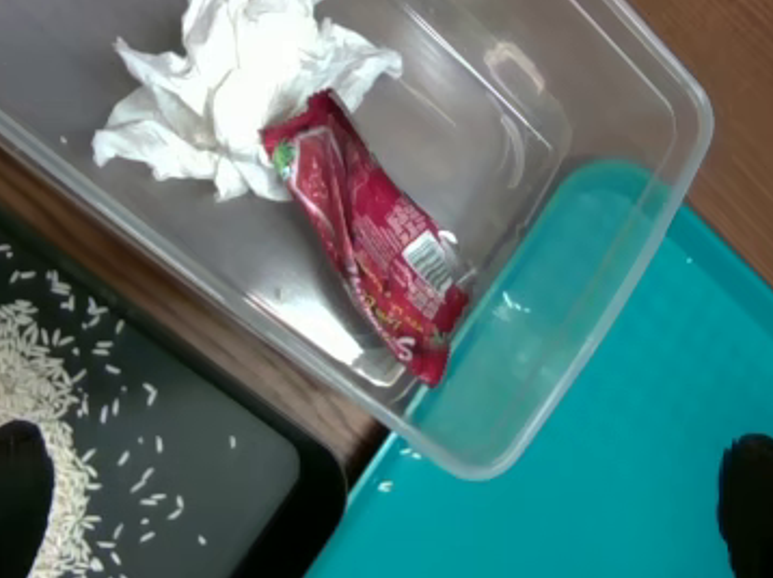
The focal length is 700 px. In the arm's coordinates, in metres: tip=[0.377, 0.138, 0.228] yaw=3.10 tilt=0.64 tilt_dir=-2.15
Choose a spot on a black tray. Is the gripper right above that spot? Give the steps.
Black tray: pixel (260, 488)
Where the gripper would land: (196, 328)
Error right in the image ~ 0.030 m
Error up in the image ~ -0.072 m
Image right, in the arm's axes = (cos(yaw), sin(yaw)) = (cos(3.10), sin(3.10)) = (-0.999, 0.042)
Image up, in the arm's axes = (-sin(yaw), cos(yaw)) = (-0.042, -0.999)
Move = error right * image right + error up * image up = 0.030 * (-0.999, 0.042) + (-0.072) * (-0.042, -0.999) = (-0.027, 0.073) m
Target = tip + move = (0.377, 0.138) + (-0.027, 0.073) = (0.350, 0.211) m
Distance to move = sqrt((-0.027)**2 + 0.073**2) = 0.078 m
Lined up (within 0.02 m)? 0.078 >= 0.02, so no
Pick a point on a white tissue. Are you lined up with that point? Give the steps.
White tissue: pixel (264, 57)
Where the gripper would land: (196, 328)
Error right in the image ~ 0.015 m
Error up in the image ~ 0.110 m
Image right, in the arm's axes = (cos(yaw), sin(yaw)) = (cos(3.10), sin(3.10)) = (-0.999, 0.042)
Image up, in the arm's axes = (-sin(yaw), cos(yaw)) = (-0.042, -0.999)
Move = error right * image right + error up * image up = 0.015 * (-0.999, 0.042) + 0.110 * (-0.042, -0.999) = (-0.020, -0.109) m
Target = tip + move = (0.377, 0.138) + (-0.020, -0.109) = (0.357, 0.029) m
Distance to move = sqrt((-0.020)**2 + (-0.109)**2) = 0.111 m
Lined up (within 0.02 m)? 0.111 >= 0.02, so no
